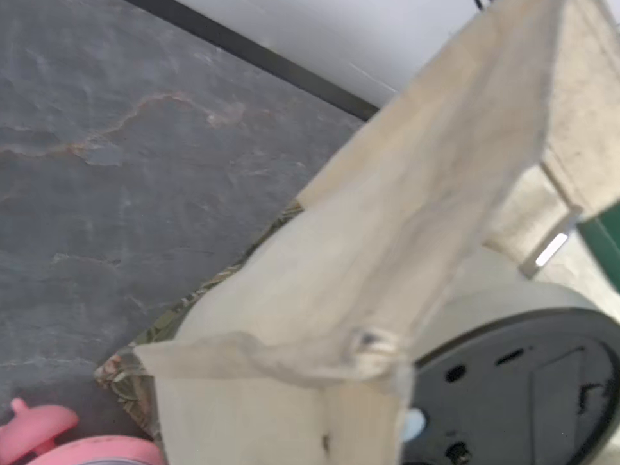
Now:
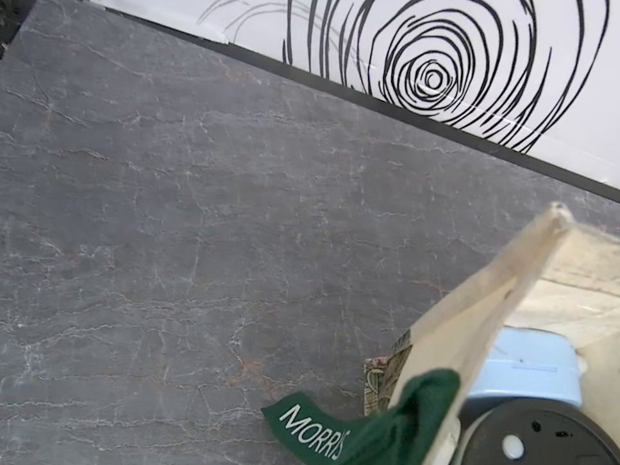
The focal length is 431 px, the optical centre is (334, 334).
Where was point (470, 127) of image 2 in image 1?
out of view
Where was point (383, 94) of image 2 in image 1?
out of view
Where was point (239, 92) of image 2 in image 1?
out of view
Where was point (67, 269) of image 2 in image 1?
out of view
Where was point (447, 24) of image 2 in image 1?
out of view
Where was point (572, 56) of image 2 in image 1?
out of view
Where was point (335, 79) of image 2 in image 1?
out of view
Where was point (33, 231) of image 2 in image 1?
out of view
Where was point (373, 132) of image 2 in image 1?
out of view
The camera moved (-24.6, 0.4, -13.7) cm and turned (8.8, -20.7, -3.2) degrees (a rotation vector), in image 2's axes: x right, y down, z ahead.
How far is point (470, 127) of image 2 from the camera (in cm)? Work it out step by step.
Same point in image 1: out of view, so can't triangulate
Depth by eye ≈ 51.0 cm
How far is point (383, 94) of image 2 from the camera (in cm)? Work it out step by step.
Same point in image 1: out of view, so can't triangulate
Depth by eye ≈ 49.1 cm
